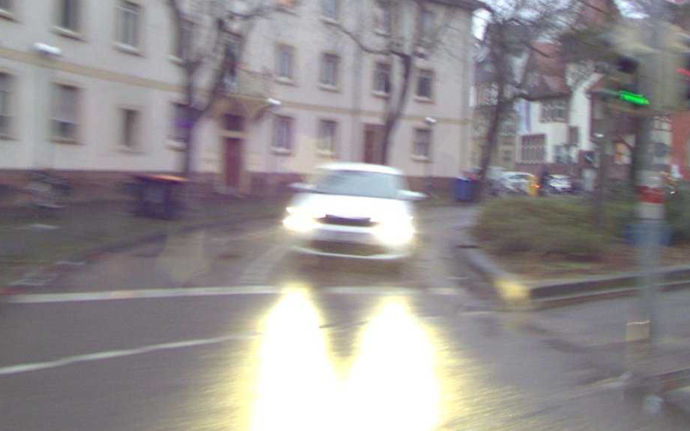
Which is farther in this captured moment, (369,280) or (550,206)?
(550,206)

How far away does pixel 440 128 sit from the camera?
39.6 meters

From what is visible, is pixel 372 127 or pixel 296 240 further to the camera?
pixel 372 127

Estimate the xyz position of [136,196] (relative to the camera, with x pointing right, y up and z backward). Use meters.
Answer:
(-4.38, 0.39, -15.27)

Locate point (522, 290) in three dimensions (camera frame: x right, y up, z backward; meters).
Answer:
(2.09, -0.85, -9.03)

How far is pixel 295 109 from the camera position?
32.5 m

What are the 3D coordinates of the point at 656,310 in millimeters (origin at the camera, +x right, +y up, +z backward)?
(3586, -1051, -8918)

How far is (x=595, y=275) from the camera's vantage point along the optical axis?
33.0 ft

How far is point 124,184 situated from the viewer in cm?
2419

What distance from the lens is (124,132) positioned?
79.4 ft

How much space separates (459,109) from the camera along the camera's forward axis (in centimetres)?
4030

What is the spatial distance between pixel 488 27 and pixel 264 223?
15.1 m

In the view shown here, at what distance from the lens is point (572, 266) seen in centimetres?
1101

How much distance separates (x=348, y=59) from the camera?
35.0 meters

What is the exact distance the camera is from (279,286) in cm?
921

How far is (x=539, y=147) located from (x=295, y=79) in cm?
4652

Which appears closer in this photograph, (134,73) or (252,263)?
(252,263)

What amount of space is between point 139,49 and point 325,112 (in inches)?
454

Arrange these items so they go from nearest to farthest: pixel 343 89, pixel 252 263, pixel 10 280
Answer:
1. pixel 10 280
2. pixel 252 263
3. pixel 343 89

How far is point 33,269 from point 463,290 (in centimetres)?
576

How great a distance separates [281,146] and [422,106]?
9.76m

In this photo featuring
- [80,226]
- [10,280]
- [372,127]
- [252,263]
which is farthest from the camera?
[372,127]

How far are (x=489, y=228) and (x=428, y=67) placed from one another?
24.6 meters
